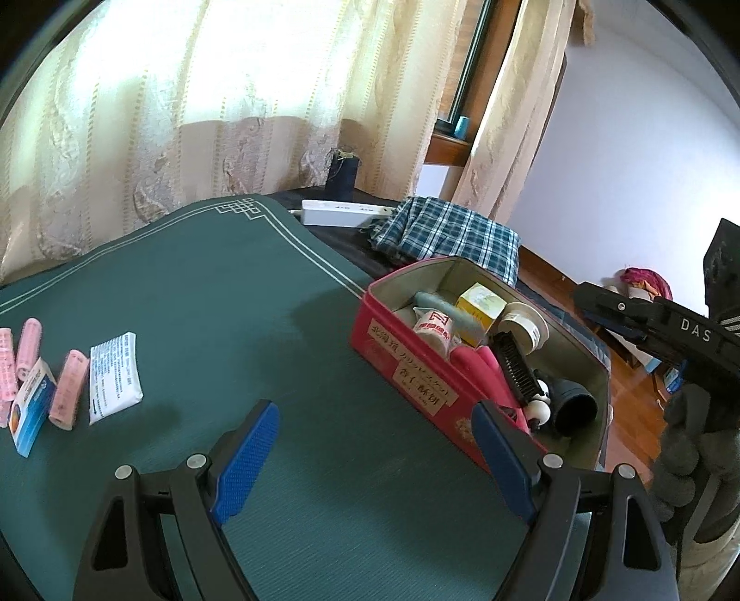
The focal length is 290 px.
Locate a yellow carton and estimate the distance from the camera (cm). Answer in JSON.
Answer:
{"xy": [481, 305], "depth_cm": 28.5}

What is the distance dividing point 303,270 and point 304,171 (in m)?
0.320

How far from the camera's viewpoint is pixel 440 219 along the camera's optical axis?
1.325 feet

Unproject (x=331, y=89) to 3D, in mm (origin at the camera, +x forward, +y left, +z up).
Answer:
(397, 81, 448)

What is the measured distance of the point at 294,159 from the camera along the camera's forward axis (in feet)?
1.589

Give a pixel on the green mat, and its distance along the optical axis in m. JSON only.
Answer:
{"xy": [208, 301], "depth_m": 0.262}

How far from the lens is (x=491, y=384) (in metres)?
0.224

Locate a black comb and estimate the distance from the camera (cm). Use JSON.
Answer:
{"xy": [516, 365], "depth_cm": 25.8}

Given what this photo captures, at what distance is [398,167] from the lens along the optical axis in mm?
543

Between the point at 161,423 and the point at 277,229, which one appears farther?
the point at 277,229

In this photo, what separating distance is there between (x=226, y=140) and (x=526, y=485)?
53.9 centimetres

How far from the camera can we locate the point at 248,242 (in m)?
0.351

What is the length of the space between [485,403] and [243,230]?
0.388m

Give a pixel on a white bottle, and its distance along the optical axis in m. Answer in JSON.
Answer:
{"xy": [433, 331], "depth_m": 0.246}

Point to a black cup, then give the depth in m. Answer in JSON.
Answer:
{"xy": [574, 407], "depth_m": 0.228}

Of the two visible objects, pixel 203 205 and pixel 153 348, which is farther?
pixel 203 205

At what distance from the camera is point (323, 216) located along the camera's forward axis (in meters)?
0.430

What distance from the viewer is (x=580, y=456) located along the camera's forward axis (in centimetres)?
18.1

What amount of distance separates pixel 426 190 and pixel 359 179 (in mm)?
515

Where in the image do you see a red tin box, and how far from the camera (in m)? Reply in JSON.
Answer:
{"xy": [407, 365], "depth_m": 0.221}

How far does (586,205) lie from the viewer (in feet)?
5.853

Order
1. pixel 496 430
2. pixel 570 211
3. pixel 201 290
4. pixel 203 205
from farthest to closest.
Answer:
pixel 570 211 > pixel 203 205 > pixel 201 290 > pixel 496 430

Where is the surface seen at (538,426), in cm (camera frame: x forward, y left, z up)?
(22.3, -15.5, -9.5)
